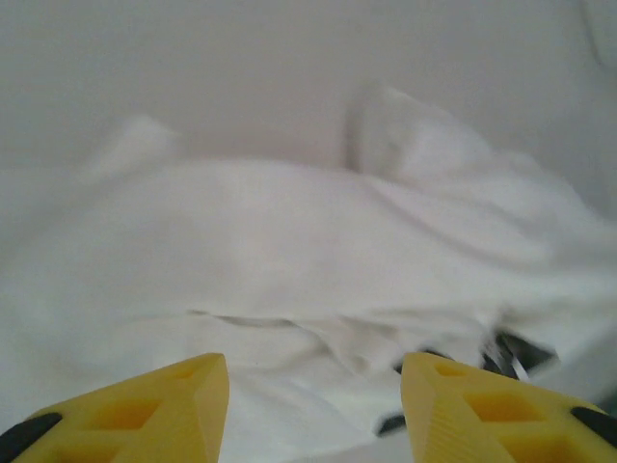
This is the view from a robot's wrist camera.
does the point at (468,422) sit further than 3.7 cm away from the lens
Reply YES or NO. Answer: YES
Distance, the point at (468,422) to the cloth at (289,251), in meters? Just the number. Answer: 0.178
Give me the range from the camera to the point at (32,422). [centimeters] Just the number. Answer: 6.2
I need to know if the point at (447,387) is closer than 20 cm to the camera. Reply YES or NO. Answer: YES
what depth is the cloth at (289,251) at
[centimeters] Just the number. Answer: 23.3
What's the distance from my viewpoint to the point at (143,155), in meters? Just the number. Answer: 0.233
